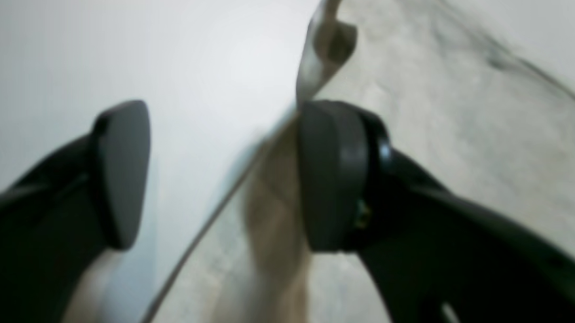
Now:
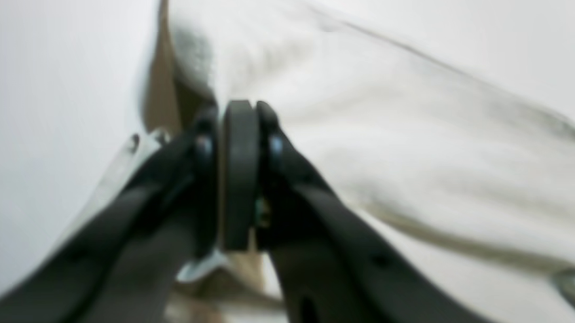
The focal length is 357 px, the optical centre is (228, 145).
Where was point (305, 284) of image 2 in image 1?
on the gripper
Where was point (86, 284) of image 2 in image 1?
on the gripper
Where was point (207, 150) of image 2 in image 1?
on the gripper
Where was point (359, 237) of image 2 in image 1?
on the gripper
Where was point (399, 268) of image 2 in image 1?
on the gripper
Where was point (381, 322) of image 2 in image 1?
on the gripper
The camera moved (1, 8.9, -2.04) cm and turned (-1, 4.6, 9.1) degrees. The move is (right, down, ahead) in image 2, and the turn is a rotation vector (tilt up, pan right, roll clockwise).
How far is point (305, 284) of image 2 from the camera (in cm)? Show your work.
Match in image 1: it moves with the camera, so can't triangulate
Depth by eye ≈ 7.9 cm
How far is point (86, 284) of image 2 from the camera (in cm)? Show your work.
Match in image 1: it moves with the camera, so can't triangulate
Depth by eye ≈ 5.6 cm
